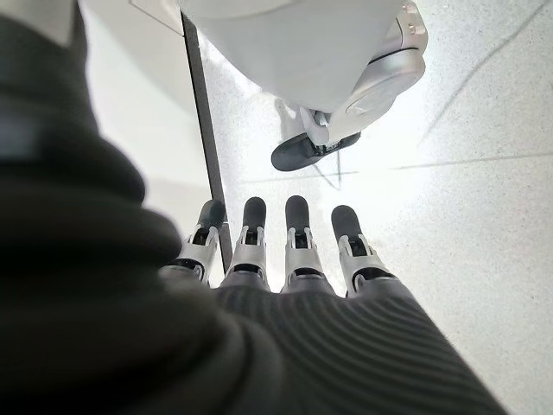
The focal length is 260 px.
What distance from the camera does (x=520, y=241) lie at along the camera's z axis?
510 mm

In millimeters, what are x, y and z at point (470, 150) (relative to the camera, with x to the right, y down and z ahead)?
(416, -118, 499)

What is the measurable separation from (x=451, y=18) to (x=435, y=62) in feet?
0.25

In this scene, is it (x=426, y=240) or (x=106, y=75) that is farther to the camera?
(x=426, y=240)

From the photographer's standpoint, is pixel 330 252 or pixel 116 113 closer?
pixel 116 113

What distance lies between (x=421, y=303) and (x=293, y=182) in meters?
0.40

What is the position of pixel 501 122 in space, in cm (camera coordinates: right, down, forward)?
(45.9, -16.5, 47.6)

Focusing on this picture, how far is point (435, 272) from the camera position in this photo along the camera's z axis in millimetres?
562

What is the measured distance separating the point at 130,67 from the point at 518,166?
700 mm

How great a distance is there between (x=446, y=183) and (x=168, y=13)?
2.024 ft

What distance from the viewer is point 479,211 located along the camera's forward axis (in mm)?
517

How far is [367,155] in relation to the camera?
1.789 ft

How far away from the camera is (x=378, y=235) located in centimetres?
57.4

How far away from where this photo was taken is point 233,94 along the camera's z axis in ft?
1.86

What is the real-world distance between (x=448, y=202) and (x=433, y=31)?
0.33m

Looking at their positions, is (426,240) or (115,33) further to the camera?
(426,240)

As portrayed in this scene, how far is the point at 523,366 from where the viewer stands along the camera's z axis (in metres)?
0.56

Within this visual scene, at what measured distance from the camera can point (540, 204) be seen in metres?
0.49

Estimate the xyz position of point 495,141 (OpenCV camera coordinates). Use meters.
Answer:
(0.455, -0.132, 0.486)

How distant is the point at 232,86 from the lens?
0.56 meters

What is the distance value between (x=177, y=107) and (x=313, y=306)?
0.47m
